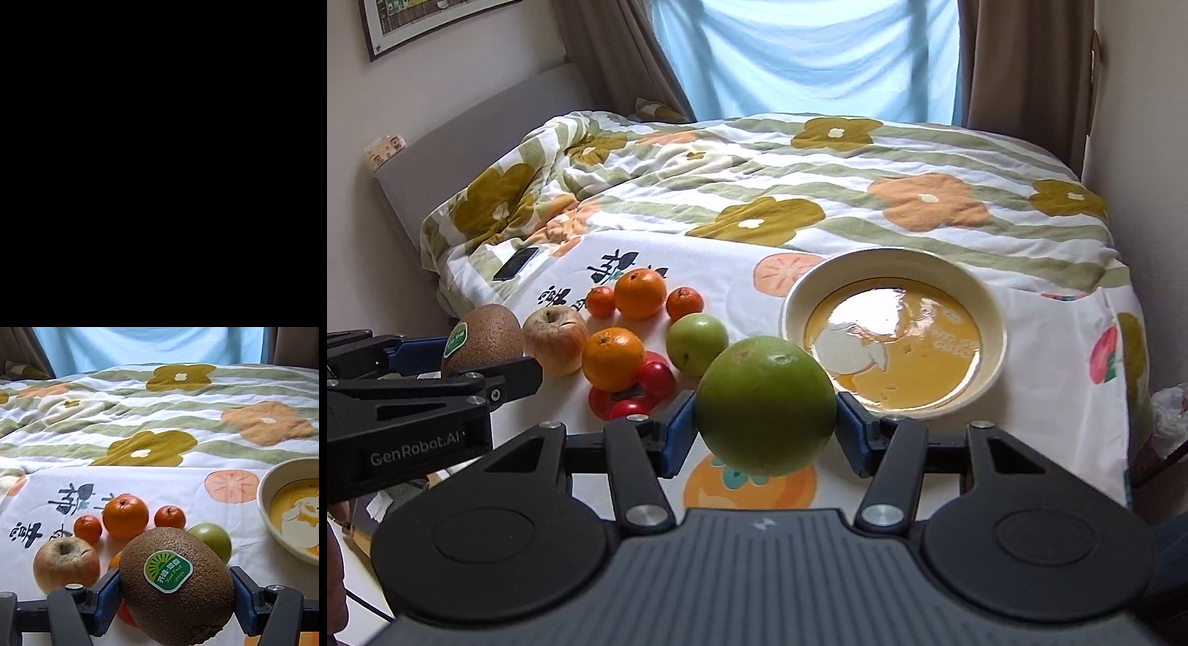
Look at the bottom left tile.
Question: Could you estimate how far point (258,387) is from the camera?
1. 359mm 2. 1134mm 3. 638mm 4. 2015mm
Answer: 2.

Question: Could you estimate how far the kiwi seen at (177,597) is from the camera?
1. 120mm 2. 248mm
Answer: 1.

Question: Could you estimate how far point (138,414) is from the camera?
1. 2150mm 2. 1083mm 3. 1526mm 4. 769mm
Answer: 2.

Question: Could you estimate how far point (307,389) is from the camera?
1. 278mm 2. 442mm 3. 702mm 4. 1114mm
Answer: 4.

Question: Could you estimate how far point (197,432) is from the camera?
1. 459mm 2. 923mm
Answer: 2.

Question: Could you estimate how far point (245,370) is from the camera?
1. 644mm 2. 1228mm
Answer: 2.

